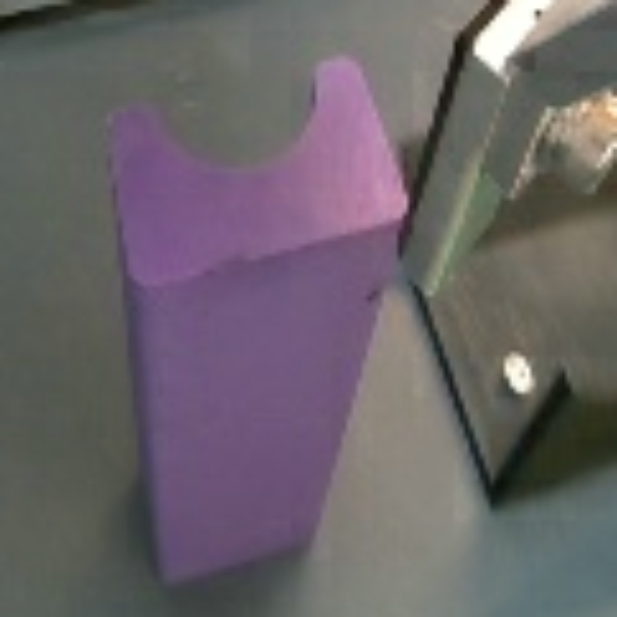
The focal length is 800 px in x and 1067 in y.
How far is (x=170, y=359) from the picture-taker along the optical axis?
17.7 cm

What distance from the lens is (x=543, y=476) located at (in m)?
0.300

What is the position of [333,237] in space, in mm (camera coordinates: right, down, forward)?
(5, -11, 166)

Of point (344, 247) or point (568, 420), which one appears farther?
point (568, 420)

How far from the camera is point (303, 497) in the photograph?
0.866ft

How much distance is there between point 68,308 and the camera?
0.318 metres

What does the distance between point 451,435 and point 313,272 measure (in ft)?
0.528

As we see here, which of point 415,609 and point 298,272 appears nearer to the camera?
point 298,272

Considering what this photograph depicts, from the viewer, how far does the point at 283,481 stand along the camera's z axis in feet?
0.817

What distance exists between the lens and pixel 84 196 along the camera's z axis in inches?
13.36

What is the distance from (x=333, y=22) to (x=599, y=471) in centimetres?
19.5

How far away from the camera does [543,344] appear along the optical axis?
0.332 meters

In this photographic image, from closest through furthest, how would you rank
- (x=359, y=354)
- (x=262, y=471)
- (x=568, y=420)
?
(x=359, y=354), (x=262, y=471), (x=568, y=420)

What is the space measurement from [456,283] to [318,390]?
0.140 meters

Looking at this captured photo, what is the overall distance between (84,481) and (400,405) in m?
0.122

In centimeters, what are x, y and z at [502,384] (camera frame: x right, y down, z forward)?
(7.3, 2.1, 32.2)

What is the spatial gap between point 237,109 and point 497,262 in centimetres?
12.5

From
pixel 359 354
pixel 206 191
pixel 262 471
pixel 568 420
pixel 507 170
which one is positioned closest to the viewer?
pixel 507 170

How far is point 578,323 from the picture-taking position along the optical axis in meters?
0.337

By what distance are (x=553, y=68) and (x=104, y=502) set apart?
0.742 ft

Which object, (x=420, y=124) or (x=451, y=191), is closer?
(x=451, y=191)

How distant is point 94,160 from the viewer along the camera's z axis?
34.8cm

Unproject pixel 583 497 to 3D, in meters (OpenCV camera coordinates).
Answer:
(0.100, 0.051, 0.316)
